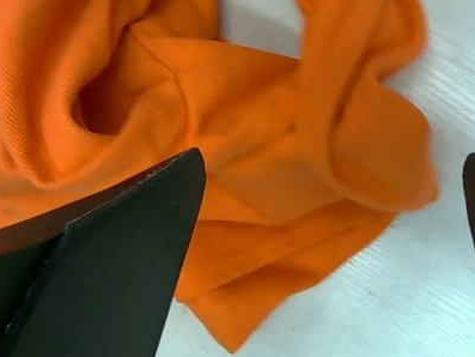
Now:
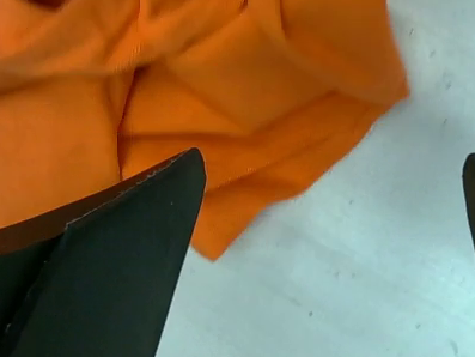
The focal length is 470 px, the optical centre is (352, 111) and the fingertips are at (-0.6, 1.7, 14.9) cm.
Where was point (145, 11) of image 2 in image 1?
[194, 126]
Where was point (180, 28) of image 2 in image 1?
[227, 145]
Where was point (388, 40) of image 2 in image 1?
[425, 165]
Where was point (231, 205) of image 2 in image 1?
[254, 295]
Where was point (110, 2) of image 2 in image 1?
[162, 120]
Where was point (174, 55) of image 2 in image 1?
[220, 167]
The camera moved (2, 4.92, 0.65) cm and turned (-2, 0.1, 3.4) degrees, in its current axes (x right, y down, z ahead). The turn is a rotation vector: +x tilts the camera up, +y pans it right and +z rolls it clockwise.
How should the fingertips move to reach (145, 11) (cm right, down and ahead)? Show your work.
In image 1: (194, 126)
Lens distortion: small
Without the rotation = (194, 126) rotated by (2, -0.1, -3.4) degrees = (194, 119)
Disparity in y = 119 − 11 = 108 px
Pixels from centre = 119 − 111 = 8 px
Depth = (focal length × move down − pixels from centre × move ahead) / disparity = (470 × 4.92 − 8 × 0.65) / 108 = (2312.4 − 5.2) / 108 = 2307.2 / 108 = 21.4 cm
Right of the camera = (x − centre x) × depth / focal length = (145 − 352) × 21.4 / 470 = -9.4 cm
Down from the camera = (y − centre y) × depth / focal length = (11 − 111) × 21.4 / 470 = -4.6 cm
Offset = (right, down, depth) − fingertips = (-9.4, -4.6, 21.4) − (-0.6, 1.7, 14.9) = (-8.8, -6.3, 6.5) cm
Is that point where the fingertips would close? no
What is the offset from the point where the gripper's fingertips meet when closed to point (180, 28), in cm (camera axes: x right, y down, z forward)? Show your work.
In image 1: (227, 145)
Lens distortion: small
Without the rotation = (227, 145) rotated by (2, -0.1, -3.4) degrees = (228, 136)
Disparity in y = 136 − 28 = 108 px
Pixels from centre = 136 − 111 = 25 px
Depth = (focal length × move down − pixels from centre × move ahead) / disparity = (470 × 4.92 − 25 × 0.65) / 108 = (2312.4 − 16.25) / 108 = 2296.15 / 108 = 21.3 cm
Right of the camera = (x − centre x) × depth / focal length = (180 − 352) × 21.3 / 470 = -7.8 cm
Down from the camera = (y − centre y) × depth / focal length = (28 − 111) × 21.3 / 470 = -3.8 cm
Offset = (right, down, depth) − fingertips = (-7.8, -3.8, 21.3) − (-0.6, 1.7, 14.9) = (-7.2, -5.5, 6.4) cm
Is that point where the fingertips would close? no
